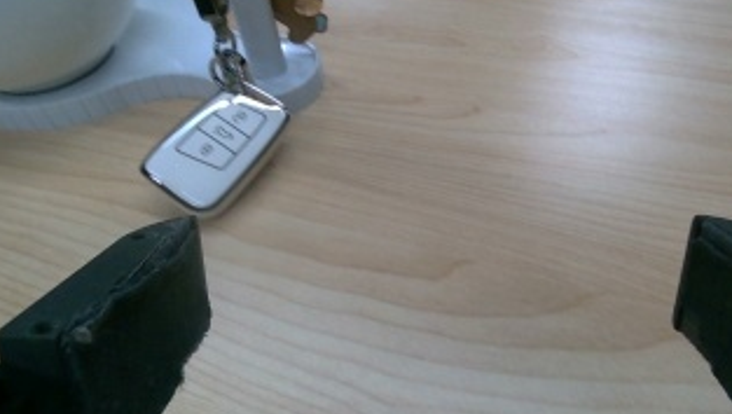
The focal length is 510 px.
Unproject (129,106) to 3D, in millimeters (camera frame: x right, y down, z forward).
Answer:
(-134, -57, 299)

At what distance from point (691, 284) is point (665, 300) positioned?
0.129 m

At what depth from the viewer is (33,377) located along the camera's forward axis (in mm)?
61

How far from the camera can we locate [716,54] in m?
0.281

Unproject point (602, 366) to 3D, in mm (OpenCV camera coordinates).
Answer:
(86, 58, 179)

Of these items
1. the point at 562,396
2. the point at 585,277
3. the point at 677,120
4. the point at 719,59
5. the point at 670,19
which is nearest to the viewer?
the point at 562,396

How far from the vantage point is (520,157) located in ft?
0.805

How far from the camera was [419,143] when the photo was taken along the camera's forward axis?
0.258 meters

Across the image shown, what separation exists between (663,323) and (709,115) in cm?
13.0

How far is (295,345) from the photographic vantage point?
0.197 m

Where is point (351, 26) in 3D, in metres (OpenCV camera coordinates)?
(-0.008, -0.117, 0.330)

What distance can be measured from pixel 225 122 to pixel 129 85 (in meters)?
0.090

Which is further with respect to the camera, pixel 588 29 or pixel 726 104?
pixel 588 29

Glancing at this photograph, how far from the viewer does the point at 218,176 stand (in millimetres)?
231

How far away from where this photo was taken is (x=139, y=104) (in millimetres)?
300

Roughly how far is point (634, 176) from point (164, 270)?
221mm

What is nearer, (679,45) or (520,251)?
(520,251)

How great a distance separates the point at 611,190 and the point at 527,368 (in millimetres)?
98

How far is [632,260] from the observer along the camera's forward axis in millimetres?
204

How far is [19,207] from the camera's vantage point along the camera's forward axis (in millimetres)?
258

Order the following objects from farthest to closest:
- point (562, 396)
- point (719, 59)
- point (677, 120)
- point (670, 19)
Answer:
point (670, 19) > point (719, 59) > point (677, 120) > point (562, 396)

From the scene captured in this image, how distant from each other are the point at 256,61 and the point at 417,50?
0.319 ft

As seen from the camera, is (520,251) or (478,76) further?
(478,76)
